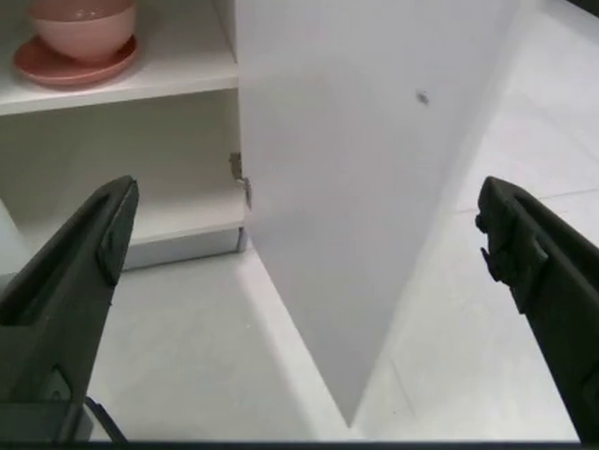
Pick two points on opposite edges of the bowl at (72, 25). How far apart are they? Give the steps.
True span ≈ 12.6 cm
Edges: (34, 27), (135, 23)
Span in pixels = √((135 − 34)² + (27 − 23)²) = 101 px
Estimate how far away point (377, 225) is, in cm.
38.3
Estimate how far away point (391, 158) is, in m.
0.34
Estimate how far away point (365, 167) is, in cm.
37.7
